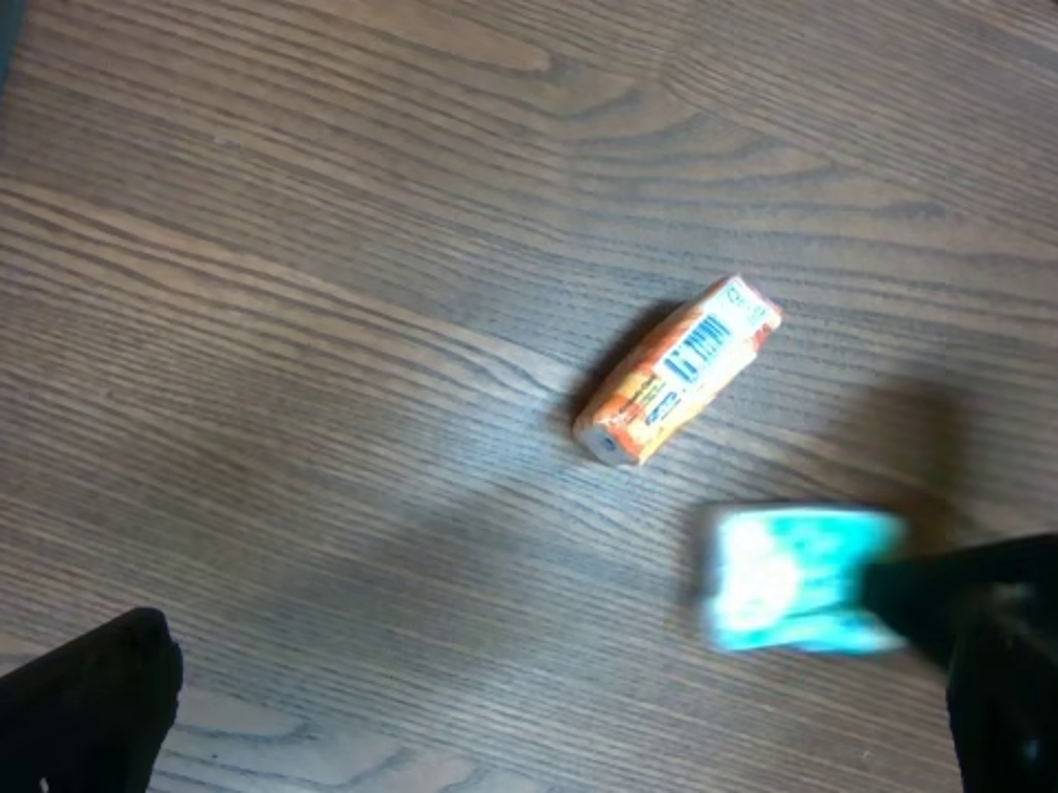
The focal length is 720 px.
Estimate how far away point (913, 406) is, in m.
0.31
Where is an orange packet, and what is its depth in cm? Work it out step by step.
Position in the image: (695, 351)
Edge pixels: (645, 340), (706, 404)
Size in the image = sqrt((706 - 645)^2 + (404 - 340)^2) = 88 px
True size: about 3.1 cm
Distance = focal length * true size / size in the image = 720 * 3.1 / 88 = 25.4 cm
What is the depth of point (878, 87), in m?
0.32
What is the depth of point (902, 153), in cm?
31.9
